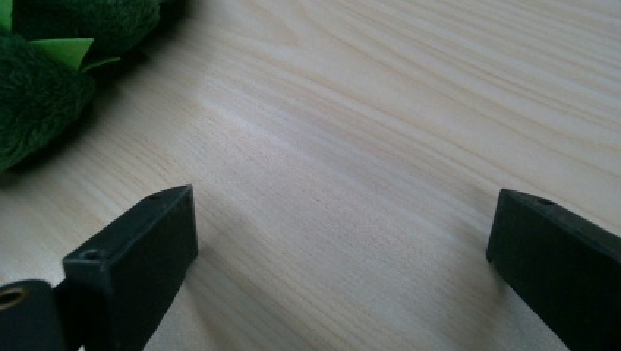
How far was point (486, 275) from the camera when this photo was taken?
0.10 meters

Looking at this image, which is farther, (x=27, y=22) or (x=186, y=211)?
(x=27, y=22)

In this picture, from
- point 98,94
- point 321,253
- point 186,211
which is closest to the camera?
point 186,211

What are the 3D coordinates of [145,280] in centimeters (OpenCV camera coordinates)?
(-3.2, 2.1, 6.2)

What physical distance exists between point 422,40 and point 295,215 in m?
0.10

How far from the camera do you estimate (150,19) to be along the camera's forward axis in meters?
0.13

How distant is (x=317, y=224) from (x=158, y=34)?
115 millimetres

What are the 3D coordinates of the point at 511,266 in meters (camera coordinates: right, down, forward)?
(0.049, 0.022, 0.076)

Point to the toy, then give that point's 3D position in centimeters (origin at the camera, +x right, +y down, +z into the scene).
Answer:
(51, 81), at (-8.4, -3.1, 10.3)

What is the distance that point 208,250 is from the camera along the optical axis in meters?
0.10

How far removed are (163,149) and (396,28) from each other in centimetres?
11.5

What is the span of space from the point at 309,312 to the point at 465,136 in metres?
0.08

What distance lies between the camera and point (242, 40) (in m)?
0.14

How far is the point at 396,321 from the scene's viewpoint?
9.0 centimetres

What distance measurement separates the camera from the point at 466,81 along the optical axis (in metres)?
0.13

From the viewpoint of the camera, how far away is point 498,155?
4.56 inches

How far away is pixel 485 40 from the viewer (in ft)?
0.47

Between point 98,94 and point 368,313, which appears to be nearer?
point 368,313
